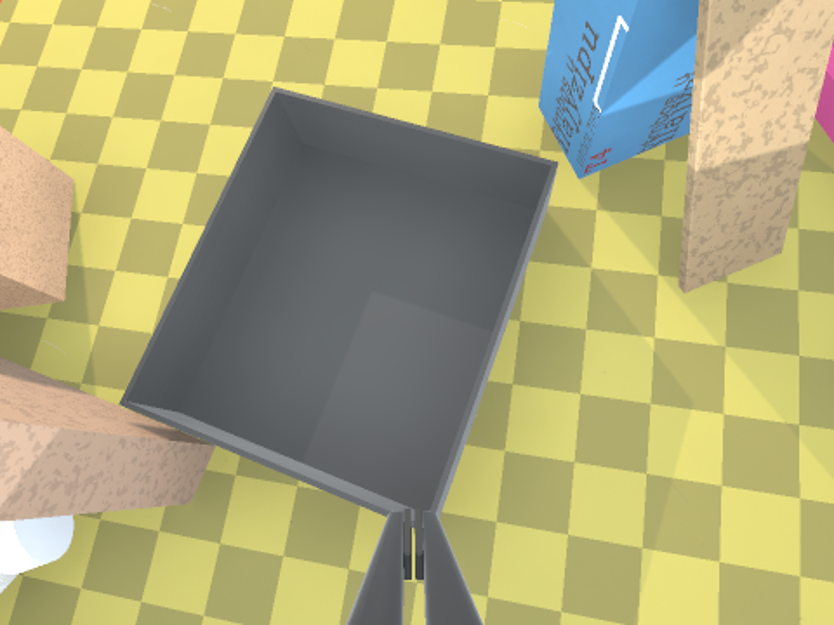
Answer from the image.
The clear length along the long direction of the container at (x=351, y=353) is 5.0 in.
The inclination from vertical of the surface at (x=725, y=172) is 28°.
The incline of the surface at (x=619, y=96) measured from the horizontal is 90°.
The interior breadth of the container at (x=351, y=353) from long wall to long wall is 4.3 in.
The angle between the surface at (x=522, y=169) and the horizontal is 90°.
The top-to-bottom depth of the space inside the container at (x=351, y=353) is 1.5 in.
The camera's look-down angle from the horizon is 73°.
